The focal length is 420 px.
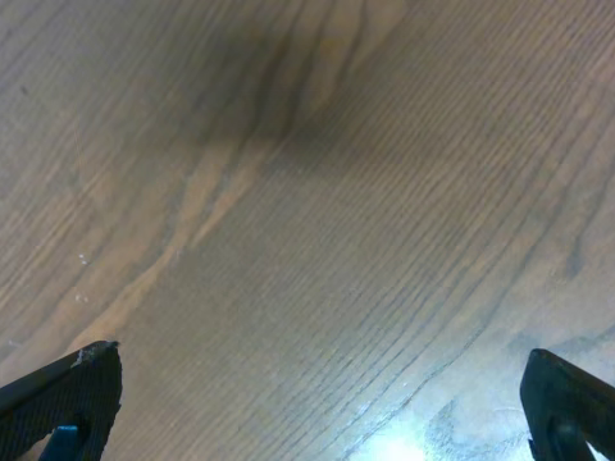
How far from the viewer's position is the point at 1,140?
0.308 meters

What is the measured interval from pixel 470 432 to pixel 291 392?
4.31 inches

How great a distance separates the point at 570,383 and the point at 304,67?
0.784 ft

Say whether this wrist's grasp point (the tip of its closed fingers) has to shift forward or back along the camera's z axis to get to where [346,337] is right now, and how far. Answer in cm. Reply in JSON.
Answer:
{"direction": "forward", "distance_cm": 16.2}

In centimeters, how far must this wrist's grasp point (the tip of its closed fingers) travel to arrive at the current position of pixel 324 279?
16.6

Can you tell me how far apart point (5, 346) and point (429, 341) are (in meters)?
0.296

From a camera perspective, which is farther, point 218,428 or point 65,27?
point 65,27

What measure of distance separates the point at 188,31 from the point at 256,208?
13.1cm

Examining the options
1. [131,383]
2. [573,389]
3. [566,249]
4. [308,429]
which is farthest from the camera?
[131,383]

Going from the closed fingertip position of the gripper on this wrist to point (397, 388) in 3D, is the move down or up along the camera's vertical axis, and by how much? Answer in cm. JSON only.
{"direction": "down", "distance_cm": 6.1}

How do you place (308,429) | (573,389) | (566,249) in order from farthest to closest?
1. (308,429)
2. (566,249)
3. (573,389)

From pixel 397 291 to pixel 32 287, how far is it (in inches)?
10.07

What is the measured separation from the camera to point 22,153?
305mm

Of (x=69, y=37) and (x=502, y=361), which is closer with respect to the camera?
(x=502, y=361)

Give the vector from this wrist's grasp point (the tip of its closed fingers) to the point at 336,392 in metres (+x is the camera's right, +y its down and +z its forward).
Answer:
(0.016, 0.066, 0.162)

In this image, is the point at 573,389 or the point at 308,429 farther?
the point at 308,429

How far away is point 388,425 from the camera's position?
0.822 feet

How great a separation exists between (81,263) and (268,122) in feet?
0.536

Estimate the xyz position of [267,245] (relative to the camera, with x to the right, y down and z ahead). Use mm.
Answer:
(-26, 9, 268)

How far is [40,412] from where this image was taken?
72 millimetres

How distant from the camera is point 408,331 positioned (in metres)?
0.250

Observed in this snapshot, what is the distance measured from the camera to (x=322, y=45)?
0.871ft

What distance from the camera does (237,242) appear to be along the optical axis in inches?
10.69

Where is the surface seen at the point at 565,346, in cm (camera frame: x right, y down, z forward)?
(14.8, 6.7, 23.4)

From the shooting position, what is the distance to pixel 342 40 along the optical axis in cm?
26.3

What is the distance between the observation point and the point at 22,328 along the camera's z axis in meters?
0.300

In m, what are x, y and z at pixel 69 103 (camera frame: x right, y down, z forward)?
(-0.170, -0.091, 0.299)
